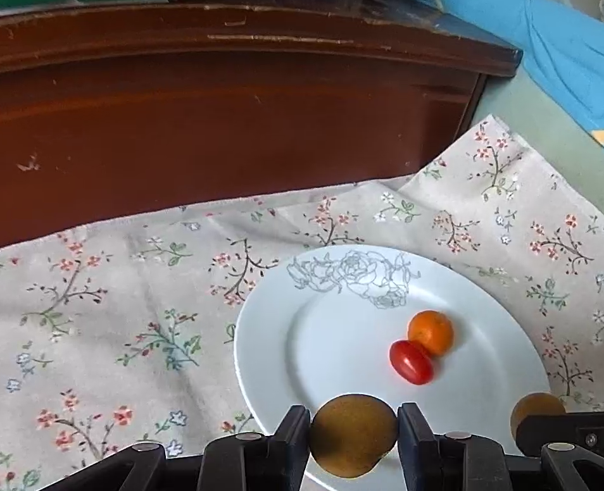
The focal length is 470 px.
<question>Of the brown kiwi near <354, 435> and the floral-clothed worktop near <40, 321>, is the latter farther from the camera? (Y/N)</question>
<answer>Y</answer>
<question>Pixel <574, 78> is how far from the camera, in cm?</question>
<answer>32.9</answer>
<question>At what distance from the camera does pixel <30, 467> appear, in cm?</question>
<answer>19.0</answer>
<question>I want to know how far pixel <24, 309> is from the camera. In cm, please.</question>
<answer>26.1</answer>
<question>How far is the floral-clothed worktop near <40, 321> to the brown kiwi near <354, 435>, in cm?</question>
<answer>21.4</answer>
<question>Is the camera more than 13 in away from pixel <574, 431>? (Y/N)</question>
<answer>N</answer>
